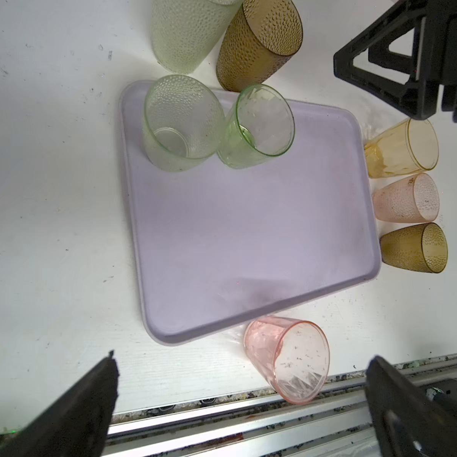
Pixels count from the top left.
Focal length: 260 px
Operator: For alignment with the tray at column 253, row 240, would you move the gripper left or right?
Robot: Right
Operator: How far ahead of the fingertips, along the approach axis, is the tray? Give it in cm.
Robot: Approximately 22.8 centimetres
